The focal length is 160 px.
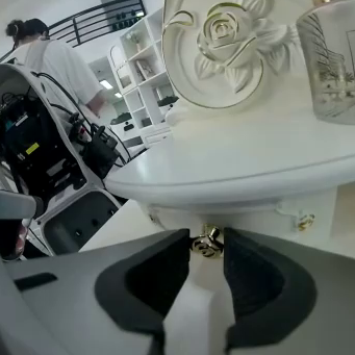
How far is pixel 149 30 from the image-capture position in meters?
1.228

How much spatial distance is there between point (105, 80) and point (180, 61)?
4.151 meters

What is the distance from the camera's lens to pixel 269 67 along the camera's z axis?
109mm

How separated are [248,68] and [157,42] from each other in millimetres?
1766

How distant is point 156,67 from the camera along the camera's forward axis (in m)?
1.592

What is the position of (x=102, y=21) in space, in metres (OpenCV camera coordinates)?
(-1.792, -3.175, 2.295)

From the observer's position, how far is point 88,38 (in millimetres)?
2394

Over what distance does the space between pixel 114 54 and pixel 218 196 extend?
7.562 feet

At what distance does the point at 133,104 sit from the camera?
1.943 metres

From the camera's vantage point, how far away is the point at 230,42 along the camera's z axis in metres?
0.109

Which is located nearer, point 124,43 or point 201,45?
point 201,45

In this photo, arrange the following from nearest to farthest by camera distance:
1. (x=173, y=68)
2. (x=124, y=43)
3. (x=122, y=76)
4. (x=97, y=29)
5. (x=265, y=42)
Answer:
(x=265, y=42) → (x=173, y=68) → (x=124, y=43) → (x=122, y=76) → (x=97, y=29)

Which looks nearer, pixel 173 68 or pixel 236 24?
pixel 236 24

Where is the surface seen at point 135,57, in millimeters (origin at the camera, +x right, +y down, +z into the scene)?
(-546, -1345, 1488)

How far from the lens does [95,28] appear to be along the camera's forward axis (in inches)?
92.09

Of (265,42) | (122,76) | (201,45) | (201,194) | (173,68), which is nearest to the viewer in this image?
(201,194)

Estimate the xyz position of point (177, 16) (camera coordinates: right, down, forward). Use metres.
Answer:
(-0.009, -0.174, 0.120)

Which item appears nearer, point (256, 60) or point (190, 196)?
point (190, 196)

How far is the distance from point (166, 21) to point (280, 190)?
0.198 m

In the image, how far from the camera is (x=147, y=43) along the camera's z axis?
4.550ft

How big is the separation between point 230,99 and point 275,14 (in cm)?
10.0

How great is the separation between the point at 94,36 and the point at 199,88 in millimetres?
4003

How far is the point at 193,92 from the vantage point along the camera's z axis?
163 millimetres
